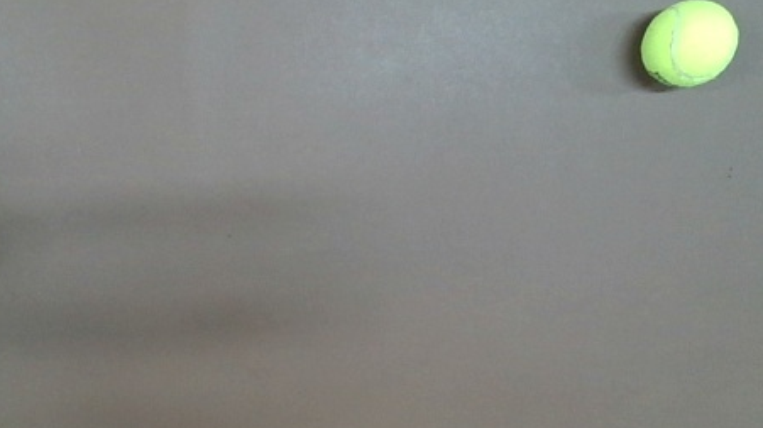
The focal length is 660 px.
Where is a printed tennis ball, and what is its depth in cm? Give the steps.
Location: (691, 41)
Edge pixels: (671, 8), (708, 80)
Span in pixels = sqrt((708 - 671)^2 + (80 - 8)^2) = 81 px
Physical span ≈ 6.3 cm
Depth = focal length * physical span / span in pixels = 660 * 6.3 / 81 = 51.3 cm
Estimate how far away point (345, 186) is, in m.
0.586
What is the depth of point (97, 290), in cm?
61.6
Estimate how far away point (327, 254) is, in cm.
60.1
